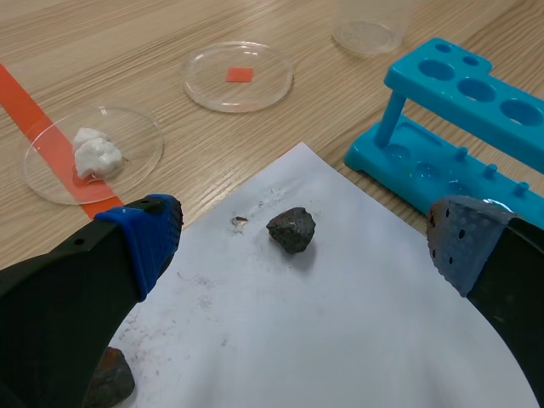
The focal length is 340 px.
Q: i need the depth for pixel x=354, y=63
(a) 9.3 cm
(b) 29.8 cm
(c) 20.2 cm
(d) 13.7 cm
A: b
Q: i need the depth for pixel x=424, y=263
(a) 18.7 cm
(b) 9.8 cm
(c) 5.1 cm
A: a
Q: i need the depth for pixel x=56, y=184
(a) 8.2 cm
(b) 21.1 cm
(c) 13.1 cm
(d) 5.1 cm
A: b
